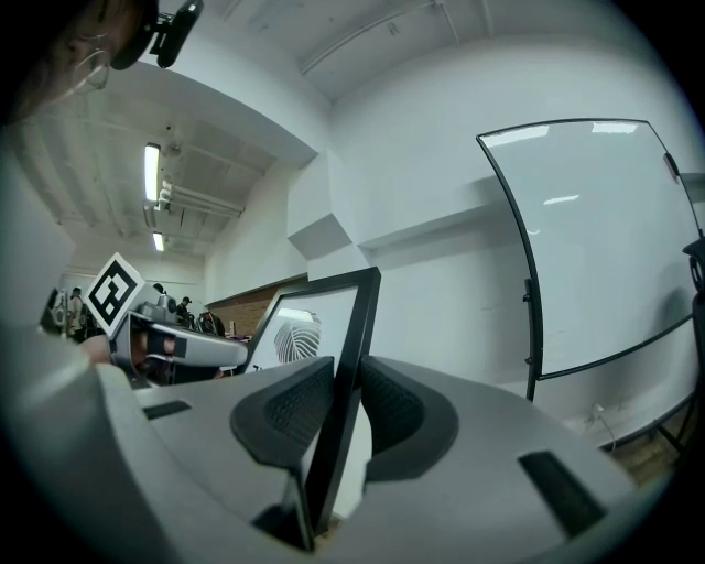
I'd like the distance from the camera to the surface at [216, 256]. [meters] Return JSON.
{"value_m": 3.152}
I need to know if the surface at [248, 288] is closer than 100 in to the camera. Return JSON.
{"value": true}
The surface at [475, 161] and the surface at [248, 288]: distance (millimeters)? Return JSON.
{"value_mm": 2362}
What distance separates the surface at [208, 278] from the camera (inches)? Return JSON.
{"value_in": 138.2}
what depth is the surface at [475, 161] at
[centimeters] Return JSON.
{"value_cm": 58.3}
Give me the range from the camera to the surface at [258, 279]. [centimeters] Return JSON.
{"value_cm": 171.8}
